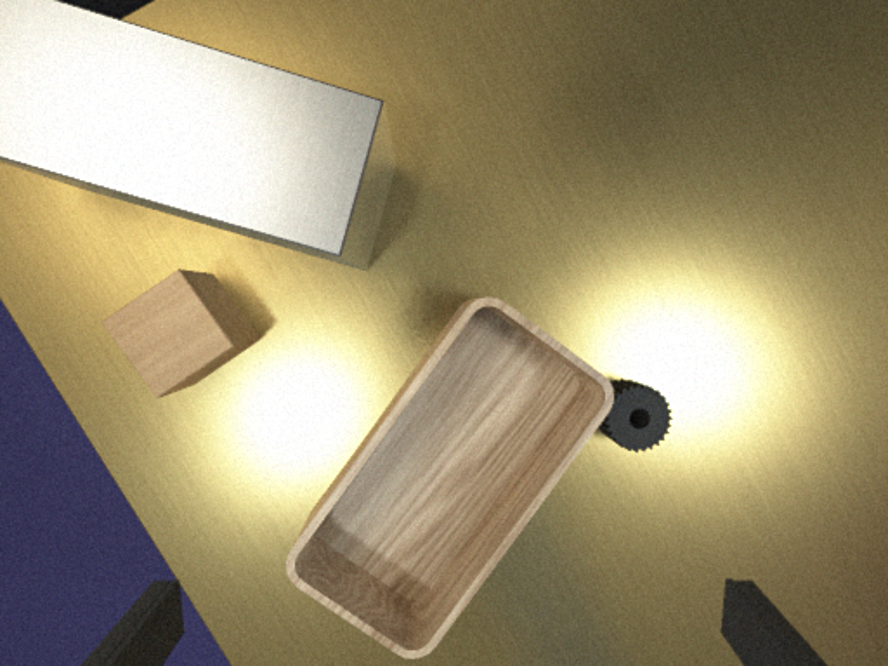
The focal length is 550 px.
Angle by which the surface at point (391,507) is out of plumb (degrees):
90
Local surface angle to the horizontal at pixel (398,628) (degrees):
90
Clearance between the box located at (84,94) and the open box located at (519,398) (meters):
0.050
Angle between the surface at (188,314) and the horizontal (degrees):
0
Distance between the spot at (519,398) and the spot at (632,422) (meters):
0.060
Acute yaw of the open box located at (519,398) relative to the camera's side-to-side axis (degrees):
54
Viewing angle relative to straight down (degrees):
4
